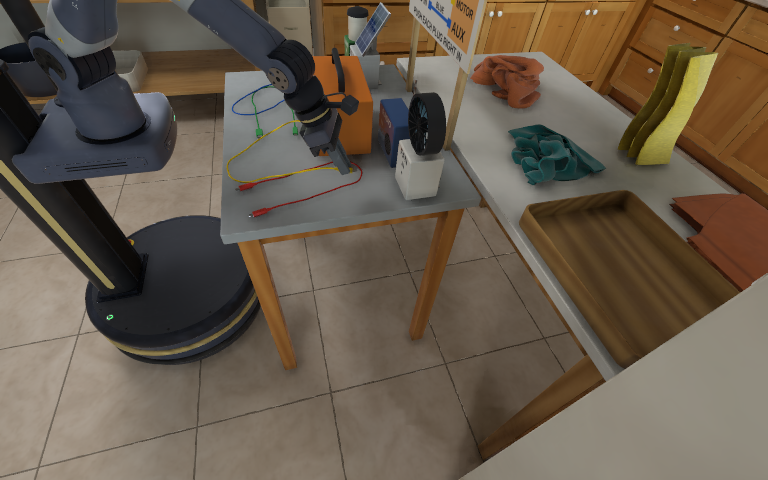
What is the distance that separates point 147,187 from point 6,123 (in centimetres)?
127.6

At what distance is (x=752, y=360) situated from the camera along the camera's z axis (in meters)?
0.276

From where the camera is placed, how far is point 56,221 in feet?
3.114

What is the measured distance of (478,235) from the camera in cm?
188.3

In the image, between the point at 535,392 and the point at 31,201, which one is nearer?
the point at 31,201

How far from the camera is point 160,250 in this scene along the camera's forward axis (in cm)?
136.4

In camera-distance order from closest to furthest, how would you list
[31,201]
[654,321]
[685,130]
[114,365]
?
[654,321] → [31,201] → [114,365] → [685,130]

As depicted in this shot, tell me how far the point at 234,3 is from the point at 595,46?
10.201 feet

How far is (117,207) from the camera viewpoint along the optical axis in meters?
1.841

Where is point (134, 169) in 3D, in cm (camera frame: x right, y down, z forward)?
(-61.7, -17.4, 87.6)

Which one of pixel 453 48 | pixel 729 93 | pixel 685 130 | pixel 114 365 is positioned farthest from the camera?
pixel 685 130

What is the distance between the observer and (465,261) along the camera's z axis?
1.761 m

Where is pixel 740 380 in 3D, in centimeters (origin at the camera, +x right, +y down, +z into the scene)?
(28.7, 11.3, 28.6)

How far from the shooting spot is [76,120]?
0.808 m

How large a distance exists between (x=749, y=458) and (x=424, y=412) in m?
1.102

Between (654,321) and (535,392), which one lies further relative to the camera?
(535,392)

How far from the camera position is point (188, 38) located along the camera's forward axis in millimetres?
2544

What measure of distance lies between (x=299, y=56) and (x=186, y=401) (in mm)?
1232

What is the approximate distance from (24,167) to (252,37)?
662 millimetres

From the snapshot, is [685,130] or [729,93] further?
[685,130]

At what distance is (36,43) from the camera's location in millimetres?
699

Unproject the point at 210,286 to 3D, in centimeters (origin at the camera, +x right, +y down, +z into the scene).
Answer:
(-62.4, 16.7, 127.5)

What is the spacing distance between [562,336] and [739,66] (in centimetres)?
209.8
